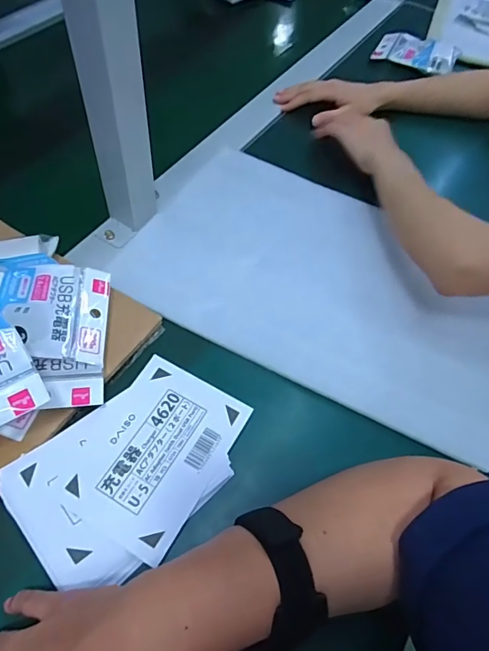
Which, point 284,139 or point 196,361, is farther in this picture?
point 284,139

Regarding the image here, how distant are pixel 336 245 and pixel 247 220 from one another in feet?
0.356

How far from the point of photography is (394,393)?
415 millimetres

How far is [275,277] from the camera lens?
487 millimetres

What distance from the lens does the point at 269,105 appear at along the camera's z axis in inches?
26.41

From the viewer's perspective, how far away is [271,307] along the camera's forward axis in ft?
1.521

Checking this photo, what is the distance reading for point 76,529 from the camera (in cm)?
31.0

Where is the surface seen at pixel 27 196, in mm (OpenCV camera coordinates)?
(-309, -181, 626)

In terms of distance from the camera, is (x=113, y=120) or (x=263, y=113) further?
(x=263, y=113)

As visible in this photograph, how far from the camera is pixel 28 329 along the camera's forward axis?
352 mm

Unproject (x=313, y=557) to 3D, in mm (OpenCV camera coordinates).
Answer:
(40, 134, 243)

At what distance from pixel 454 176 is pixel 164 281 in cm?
48.7

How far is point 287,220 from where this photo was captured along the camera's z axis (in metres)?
0.533

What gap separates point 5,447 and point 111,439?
8.3 centimetres

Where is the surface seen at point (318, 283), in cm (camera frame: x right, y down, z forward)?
(8.0, -4.4, 48.6)

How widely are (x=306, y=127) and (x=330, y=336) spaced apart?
364 millimetres

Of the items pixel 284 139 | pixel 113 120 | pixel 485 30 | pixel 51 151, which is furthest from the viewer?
pixel 485 30

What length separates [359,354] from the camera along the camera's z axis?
0.438m

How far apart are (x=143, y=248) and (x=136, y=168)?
3.20 inches

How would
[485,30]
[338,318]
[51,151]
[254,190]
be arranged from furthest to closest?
1. [485,30]
2. [51,151]
3. [254,190]
4. [338,318]

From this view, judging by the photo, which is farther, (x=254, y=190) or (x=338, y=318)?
(x=254, y=190)

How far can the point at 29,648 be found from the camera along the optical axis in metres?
0.230

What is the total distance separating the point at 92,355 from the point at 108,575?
0.173 m
